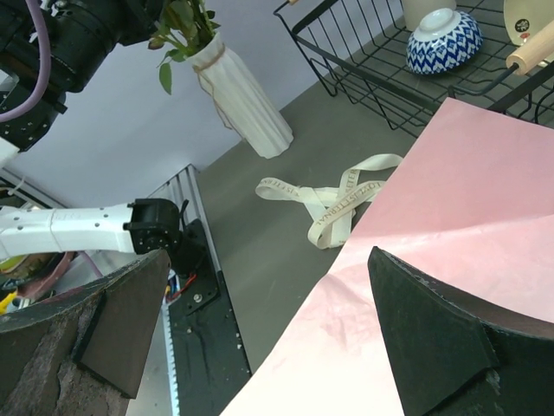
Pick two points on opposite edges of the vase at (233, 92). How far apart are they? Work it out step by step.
Real size ≈ 23.2 cm
Endpoints: (203, 49), (277, 155)
Size in pixels = √((277 - 203)² + (155 - 49)²) = 129 px
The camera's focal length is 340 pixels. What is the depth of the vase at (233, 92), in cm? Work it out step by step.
Depth = focal length × real size / size in pixels = 340 × 23.2 / 129 = 61.1 cm
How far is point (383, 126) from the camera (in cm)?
56.1
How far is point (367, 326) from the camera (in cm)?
38.8
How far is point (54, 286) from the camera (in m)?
0.839
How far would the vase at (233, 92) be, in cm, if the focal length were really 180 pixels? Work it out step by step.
Depth = focal length × real size / size in pixels = 180 × 23.2 / 129 = 32.4 cm
